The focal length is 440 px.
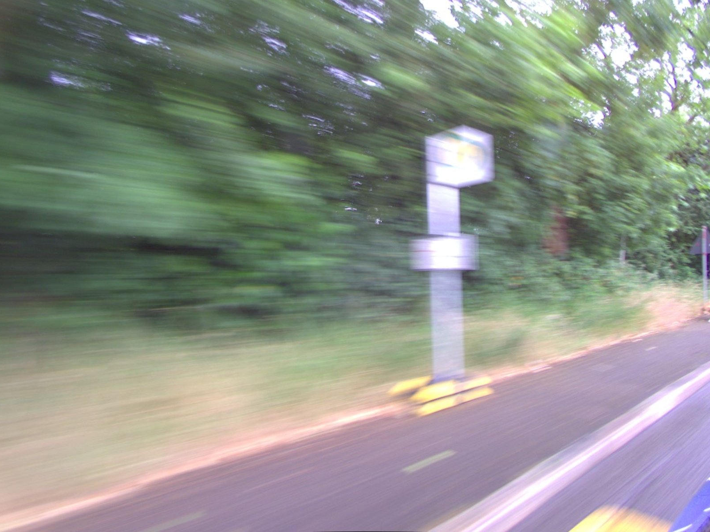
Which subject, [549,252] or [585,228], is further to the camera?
[585,228]

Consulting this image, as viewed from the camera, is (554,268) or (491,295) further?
(554,268)

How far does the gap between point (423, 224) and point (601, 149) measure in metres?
6.15

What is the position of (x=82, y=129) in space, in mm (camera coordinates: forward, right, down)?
(3594, -2184, -1054)

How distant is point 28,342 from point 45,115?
5.96 feet

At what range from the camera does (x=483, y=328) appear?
668 centimetres

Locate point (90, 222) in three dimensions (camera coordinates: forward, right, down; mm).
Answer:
(3359, -1974, -314)

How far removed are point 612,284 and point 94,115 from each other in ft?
35.2

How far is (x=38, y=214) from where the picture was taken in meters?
3.37

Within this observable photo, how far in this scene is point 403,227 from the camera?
6.30m

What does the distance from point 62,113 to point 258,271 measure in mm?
2279

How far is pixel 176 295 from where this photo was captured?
17.7 feet

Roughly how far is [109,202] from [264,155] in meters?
1.72

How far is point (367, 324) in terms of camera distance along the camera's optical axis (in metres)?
6.16

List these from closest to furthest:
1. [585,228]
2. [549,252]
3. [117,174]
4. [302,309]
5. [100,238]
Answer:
[117,174] → [100,238] → [302,309] → [549,252] → [585,228]

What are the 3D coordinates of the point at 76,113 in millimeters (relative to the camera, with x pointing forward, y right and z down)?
(3603, -2232, -1182)

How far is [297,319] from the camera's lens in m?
5.45

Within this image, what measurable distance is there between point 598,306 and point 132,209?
340 inches

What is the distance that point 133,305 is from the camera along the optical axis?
4.92m

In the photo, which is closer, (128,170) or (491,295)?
(128,170)

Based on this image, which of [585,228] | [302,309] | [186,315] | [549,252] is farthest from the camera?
[585,228]

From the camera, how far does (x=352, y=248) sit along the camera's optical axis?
6465mm

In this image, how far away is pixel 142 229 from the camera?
296cm
